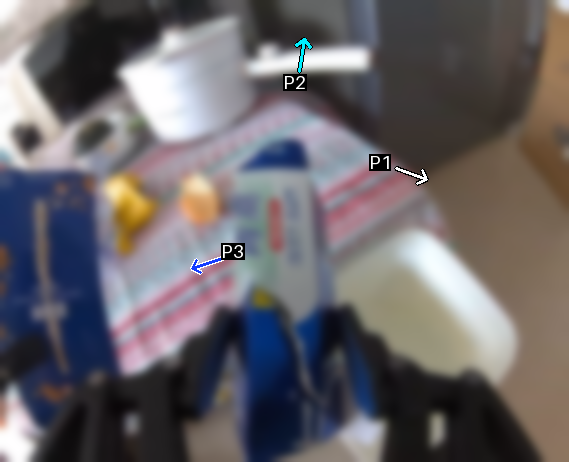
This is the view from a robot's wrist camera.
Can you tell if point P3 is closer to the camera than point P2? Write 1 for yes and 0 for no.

1

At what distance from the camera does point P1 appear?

0.581 m.

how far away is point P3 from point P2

0.557 m.

